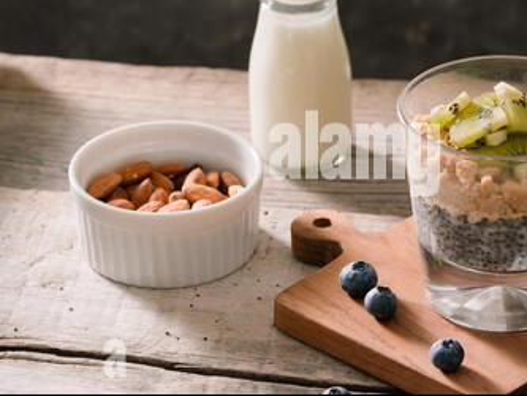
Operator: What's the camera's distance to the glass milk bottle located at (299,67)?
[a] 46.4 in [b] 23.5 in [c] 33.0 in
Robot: [c] 33.0 in
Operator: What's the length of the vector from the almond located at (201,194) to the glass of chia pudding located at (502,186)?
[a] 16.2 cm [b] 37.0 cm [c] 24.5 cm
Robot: [a] 16.2 cm
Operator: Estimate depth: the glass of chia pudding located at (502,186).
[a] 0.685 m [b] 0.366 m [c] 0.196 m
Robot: [a] 0.685 m
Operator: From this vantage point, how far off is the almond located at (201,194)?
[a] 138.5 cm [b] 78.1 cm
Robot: [b] 78.1 cm
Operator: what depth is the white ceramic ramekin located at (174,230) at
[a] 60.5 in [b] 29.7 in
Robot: [b] 29.7 in
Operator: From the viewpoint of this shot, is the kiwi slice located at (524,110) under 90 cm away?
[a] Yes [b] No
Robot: [a] Yes
